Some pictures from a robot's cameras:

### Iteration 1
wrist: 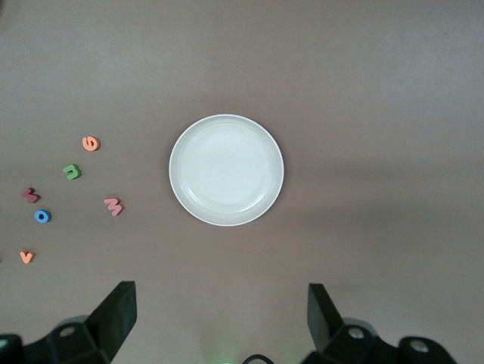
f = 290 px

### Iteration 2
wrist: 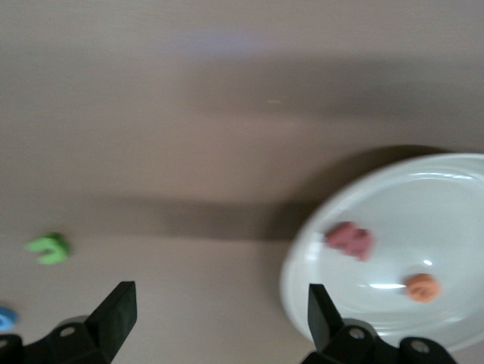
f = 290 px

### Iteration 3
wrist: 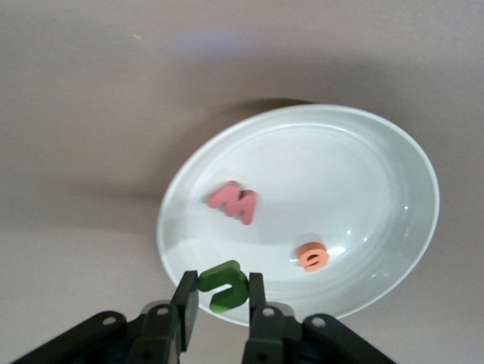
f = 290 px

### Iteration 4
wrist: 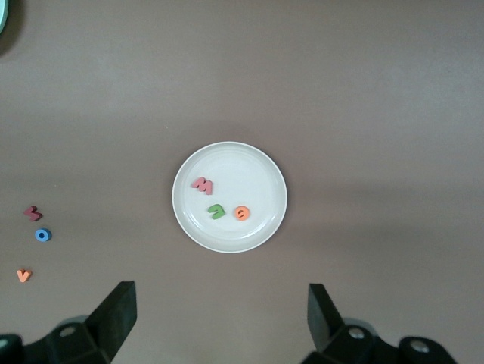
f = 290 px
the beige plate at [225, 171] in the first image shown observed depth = 53 cm
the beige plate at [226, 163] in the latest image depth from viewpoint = 51 cm
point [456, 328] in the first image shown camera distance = 61 cm
